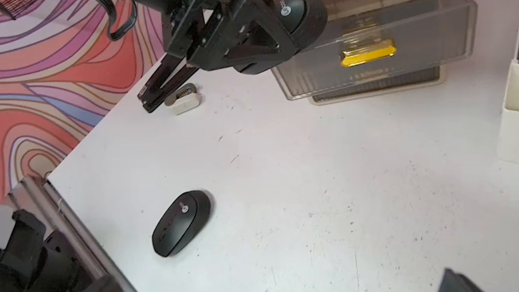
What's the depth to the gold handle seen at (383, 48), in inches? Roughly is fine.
~13 in.

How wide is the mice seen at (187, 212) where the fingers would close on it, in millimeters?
~57 mm.

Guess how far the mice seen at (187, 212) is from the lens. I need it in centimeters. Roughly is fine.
~49 cm.

